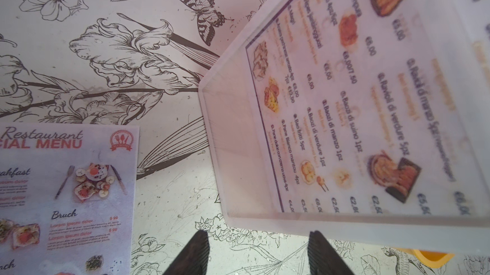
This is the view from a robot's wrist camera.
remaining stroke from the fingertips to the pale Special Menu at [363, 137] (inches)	1.1
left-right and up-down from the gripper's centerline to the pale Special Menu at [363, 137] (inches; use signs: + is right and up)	(2.2, 1.6)
